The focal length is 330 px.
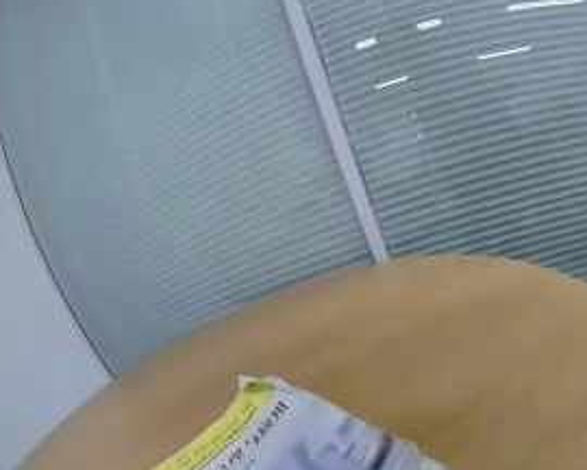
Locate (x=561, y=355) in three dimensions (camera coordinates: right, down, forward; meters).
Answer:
(0.174, 0.074, 0.157)

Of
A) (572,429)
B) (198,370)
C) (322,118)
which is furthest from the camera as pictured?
(322,118)

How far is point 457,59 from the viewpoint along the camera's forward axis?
642mm

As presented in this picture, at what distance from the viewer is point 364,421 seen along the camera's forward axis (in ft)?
0.651

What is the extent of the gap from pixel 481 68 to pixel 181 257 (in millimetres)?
870

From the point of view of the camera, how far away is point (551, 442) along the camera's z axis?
10.4 centimetres

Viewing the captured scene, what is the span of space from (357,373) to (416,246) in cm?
53.4

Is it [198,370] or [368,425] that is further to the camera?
[198,370]

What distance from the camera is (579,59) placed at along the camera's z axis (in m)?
0.538

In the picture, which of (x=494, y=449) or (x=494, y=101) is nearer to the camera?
(x=494, y=449)

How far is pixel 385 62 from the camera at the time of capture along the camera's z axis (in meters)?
0.697

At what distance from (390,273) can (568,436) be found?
17.01 inches

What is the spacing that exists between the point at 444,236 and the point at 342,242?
24.2 cm

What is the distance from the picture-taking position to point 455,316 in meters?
0.282

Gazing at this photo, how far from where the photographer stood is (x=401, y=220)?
741 millimetres

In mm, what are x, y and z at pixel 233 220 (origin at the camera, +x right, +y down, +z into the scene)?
(-148, -36, 891)

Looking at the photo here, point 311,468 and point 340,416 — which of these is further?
point 340,416

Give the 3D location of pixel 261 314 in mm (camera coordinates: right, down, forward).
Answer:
(-64, 147, 646)

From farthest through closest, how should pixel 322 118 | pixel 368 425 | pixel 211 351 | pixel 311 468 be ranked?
pixel 322 118 → pixel 211 351 → pixel 368 425 → pixel 311 468

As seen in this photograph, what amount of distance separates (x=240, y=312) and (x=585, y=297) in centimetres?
69.4

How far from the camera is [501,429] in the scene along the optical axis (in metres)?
0.130

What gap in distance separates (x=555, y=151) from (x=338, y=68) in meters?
0.512

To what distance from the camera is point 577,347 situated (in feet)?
0.514
